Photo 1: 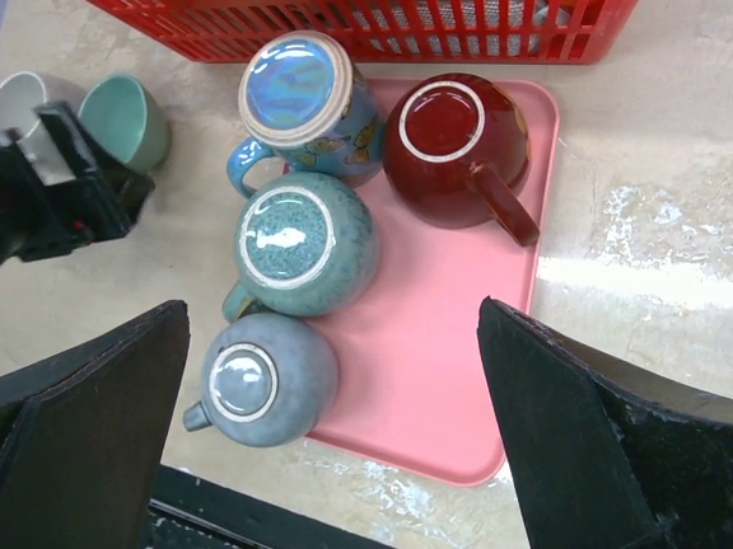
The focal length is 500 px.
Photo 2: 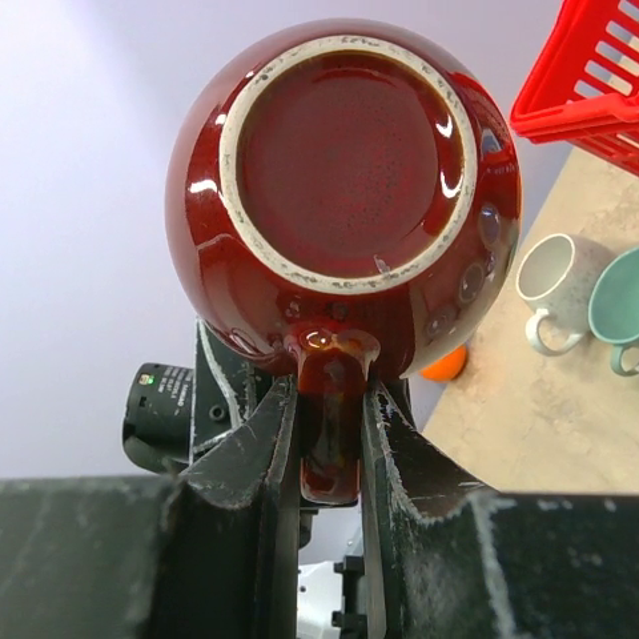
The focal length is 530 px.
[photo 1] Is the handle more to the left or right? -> Right
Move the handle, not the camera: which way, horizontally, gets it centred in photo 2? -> Left
